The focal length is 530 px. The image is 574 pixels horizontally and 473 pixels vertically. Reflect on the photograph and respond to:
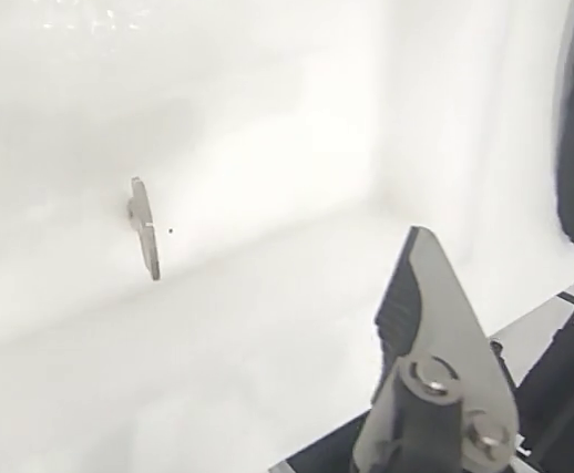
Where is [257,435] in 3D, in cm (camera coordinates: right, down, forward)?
(-1.7, 11.6, 31.7)

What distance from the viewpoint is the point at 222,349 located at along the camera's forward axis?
10.03 inches

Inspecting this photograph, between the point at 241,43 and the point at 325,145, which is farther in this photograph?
the point at 325,145

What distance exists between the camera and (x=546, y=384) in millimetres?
1728

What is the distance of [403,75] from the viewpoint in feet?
0.748

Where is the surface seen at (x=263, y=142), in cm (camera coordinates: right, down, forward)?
(-0.9, -3.5, 19.9)

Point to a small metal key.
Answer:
(147, 226)

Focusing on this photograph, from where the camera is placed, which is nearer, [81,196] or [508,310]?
[81,196]

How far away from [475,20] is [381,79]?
5.1cm

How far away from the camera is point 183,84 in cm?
16.8

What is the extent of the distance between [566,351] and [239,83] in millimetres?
1773

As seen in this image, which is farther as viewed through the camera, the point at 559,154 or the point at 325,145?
the point at 559,154

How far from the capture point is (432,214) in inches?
11.46

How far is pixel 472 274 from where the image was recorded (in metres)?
0.346

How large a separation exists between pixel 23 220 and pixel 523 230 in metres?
0.293

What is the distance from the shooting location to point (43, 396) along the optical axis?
0.683ft

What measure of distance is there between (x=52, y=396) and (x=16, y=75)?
5.42 inches

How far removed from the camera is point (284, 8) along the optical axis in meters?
0.175
